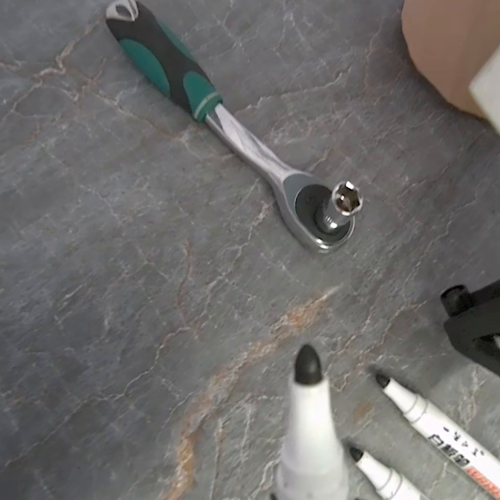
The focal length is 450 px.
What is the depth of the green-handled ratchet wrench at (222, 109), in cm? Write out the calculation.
Actual span ≈ 15.3 cm
Edge pixels: (115, 1), (348, 235)
Span in pixels = √((348 - 115)² + (235 - 1)²) = 330 px
Distance from the camera = focal length · actual span / span in pixels = 450 · 15.3 / 330 = 20.9 cm
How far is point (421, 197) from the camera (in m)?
0.245
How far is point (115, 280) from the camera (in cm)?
20.0
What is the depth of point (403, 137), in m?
0.252
